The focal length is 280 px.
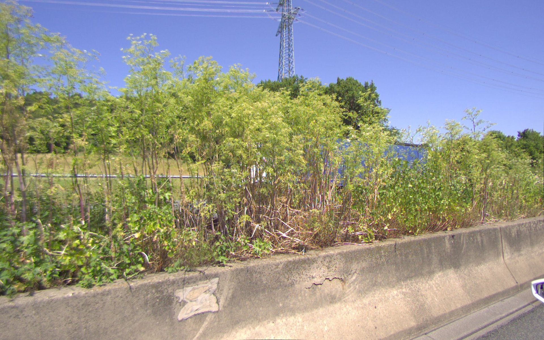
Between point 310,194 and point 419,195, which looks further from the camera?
point 419,195

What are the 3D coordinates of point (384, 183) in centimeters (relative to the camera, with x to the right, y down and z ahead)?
(123, 13, 312)

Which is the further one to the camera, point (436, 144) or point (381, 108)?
point (436, 144)

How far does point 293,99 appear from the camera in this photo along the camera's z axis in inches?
128

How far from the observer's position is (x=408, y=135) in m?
5.52

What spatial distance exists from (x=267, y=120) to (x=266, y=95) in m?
0.75

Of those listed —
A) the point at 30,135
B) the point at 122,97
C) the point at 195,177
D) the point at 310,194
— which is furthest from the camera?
the point at 310,194

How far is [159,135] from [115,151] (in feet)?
1.68

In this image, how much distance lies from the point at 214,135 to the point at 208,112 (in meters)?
0.19

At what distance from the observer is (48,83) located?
79.2 inches

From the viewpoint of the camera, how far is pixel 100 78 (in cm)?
211

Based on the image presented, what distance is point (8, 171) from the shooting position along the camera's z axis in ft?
6.12

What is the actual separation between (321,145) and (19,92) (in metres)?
2.42

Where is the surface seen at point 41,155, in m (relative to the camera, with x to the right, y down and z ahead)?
(-1.34, -0.09, 1.61)

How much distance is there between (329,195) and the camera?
384 cm

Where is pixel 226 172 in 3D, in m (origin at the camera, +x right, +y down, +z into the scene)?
(-0.37, 0.00, 2.19)

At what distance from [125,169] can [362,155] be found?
2.26 meters

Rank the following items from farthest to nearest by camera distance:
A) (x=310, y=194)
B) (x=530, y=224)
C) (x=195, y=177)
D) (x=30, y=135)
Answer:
(x=530, y=224) → (x=310, y=194) → (x=195, y=177) → (x=30, y=135)

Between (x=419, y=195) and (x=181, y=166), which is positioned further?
(x=419, y=195)

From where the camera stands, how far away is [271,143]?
8.23 ft

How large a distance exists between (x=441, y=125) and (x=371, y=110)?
4.74 feet

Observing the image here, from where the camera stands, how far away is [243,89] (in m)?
3.03

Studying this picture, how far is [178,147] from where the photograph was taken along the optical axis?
2249mm
